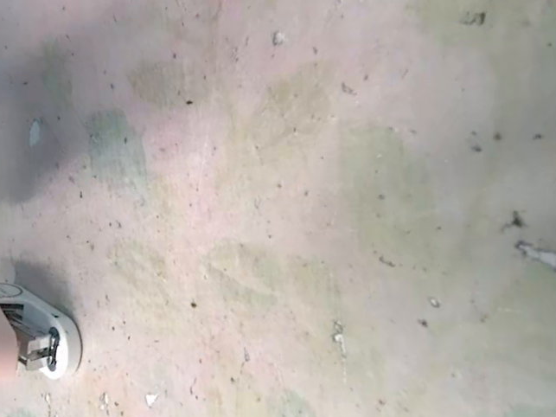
1. What's the range from the camera to the spot at column 276, row 157?
a) 194 mm b) 117 mm
a) 194 mm
2. The spot at column 284, row 118 to the spot at column 197, row 48, how far?
a) 48 mm b) 29 mm c) 77 mm
a) 48 mm
3. From the camera, how far is the spot at column 361, row 238?
a) 105 mm b) 62 mm c) 177 mm
c) 177 mm
4. Tell me the distance from the viewpoint to the spot at column 520, row 41.
a) 86 mm b) 277 mm c) 154 mm
c) 154 mm
5. From the camera, how far is the spot at column 228, row 119?
a) 206 mm b) 380 mm
a) 206 mm
6. How far away from the viewer does the spot at column 284, row 118 sit?
a) 193 mm b) 54 mm c) 366 mm d) 102 mm
a) 193 mm
